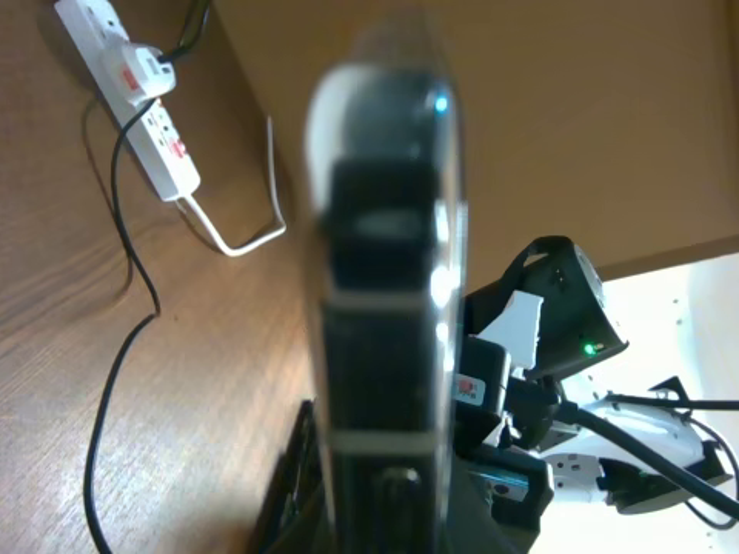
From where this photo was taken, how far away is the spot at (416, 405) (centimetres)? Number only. 5.4
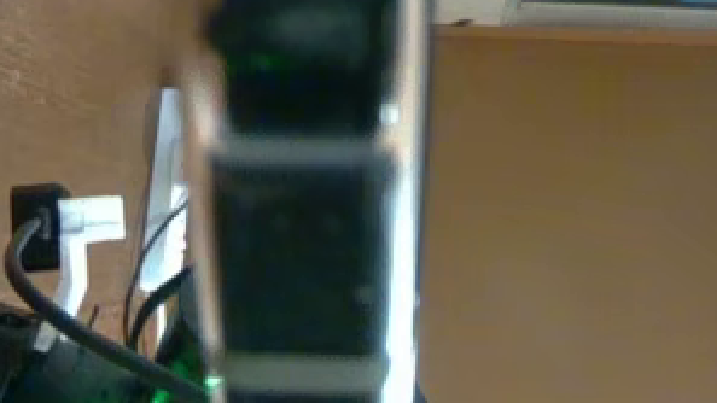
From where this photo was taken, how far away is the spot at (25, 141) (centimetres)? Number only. 54.4
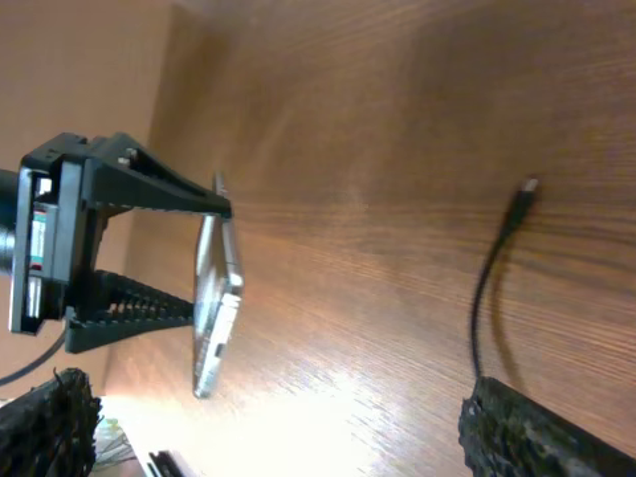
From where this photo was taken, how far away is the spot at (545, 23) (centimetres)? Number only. 25.7
